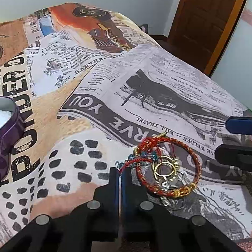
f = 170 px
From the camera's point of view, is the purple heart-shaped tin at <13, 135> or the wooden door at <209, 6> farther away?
The wooden door.
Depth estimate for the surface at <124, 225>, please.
Close to 6.7 centimetres.
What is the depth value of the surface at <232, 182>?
Its depth is about 11.7 centimetres.
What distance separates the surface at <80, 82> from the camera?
I'd estimate 20.5 centimetres.
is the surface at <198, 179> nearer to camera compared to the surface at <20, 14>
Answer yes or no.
yes
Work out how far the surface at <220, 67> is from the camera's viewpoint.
Depth: 107.1 centimetres.
